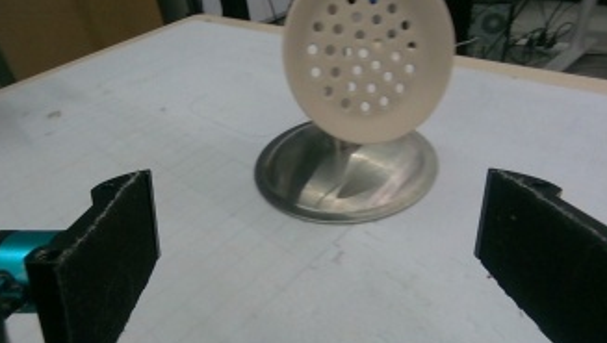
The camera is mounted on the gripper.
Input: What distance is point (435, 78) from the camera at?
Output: 263 mm
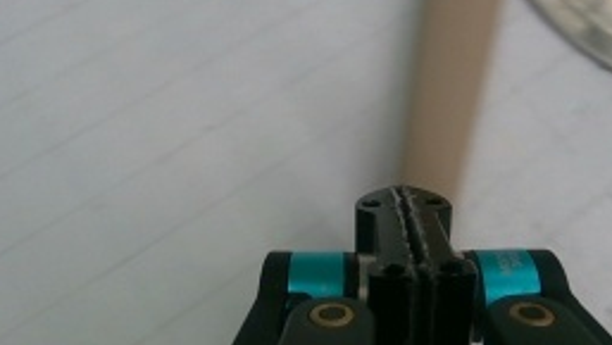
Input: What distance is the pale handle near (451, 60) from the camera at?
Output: 155 mm
